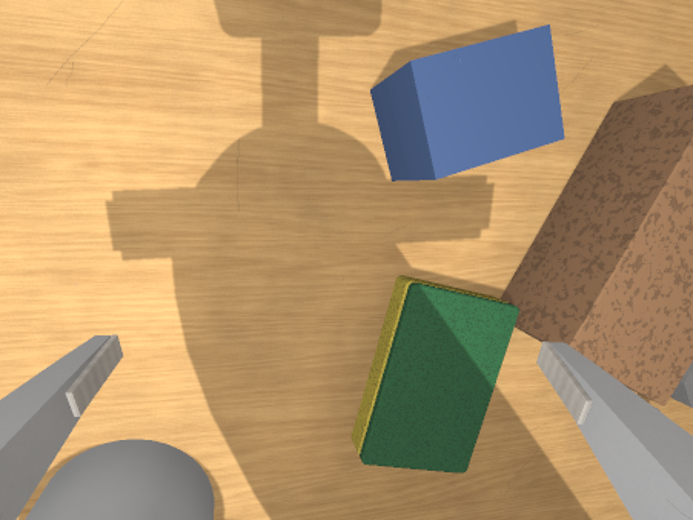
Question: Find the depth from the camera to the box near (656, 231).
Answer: about 7.8 inches

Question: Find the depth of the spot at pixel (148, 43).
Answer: about 7.1 inches

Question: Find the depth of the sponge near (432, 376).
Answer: about 8.7 inches

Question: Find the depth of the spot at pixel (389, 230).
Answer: about 8.9 inches

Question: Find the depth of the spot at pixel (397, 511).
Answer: about 10.3 inches

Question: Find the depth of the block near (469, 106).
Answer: about 6.8 inches

